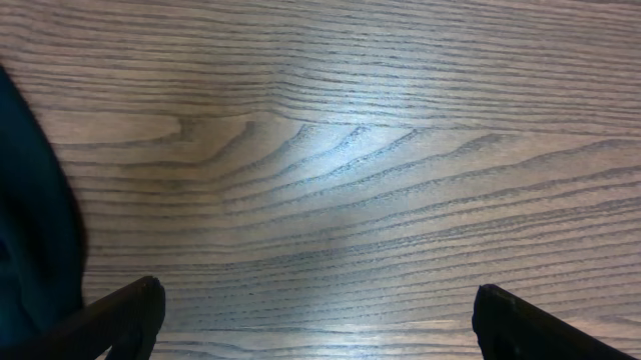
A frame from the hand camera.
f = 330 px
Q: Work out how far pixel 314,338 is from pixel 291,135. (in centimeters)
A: Roughly 12.2 centimeters.
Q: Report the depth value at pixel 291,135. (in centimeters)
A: 18.3 centimeters.
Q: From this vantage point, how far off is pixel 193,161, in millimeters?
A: It's roughly 178 millimeters from the lens.
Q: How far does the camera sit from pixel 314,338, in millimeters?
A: The camera is 196 millimeters from pixel 314,338.
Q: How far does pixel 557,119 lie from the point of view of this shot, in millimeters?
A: 201 millimeters.
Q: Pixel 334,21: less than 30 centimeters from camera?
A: yep
